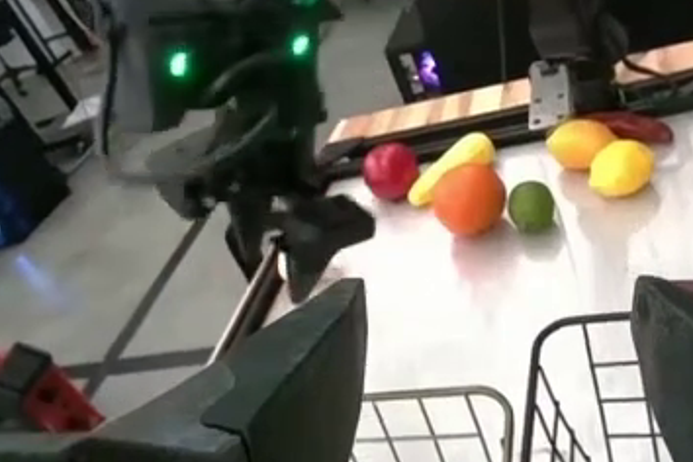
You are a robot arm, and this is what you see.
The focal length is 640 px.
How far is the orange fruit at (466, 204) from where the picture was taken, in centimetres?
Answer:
From the viewpoint of this photo, the orange fruit at (466, 204) is 62.9 cm away.
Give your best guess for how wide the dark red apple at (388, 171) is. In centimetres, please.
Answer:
The dark red apple at (388, 171) measures 6.5 cm across.
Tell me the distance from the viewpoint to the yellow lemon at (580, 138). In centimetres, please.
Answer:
Relative to the camera, the yellow lemon at (580, 138) sits at a depth of 68.3 cm.
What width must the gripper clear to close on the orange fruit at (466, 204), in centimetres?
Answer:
The true width of the orange fruit at (466, 204) is 7.4 cm.
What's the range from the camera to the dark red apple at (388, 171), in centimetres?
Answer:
The estimated depth of the dark red apple at (388, 171) from the camera is 74.4 cm.
